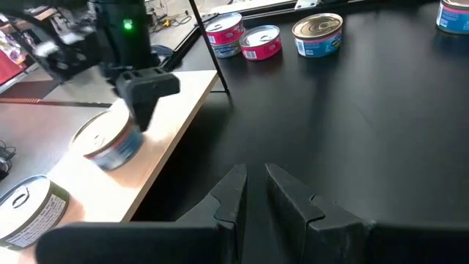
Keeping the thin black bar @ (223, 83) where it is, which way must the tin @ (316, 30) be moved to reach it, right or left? Left.
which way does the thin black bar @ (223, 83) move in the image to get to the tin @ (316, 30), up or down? Up.
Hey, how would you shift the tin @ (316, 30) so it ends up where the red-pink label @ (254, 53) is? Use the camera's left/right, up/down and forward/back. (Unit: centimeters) Left by 10.8 cm, down by 2.3 cm, forward by 6.1 cm.
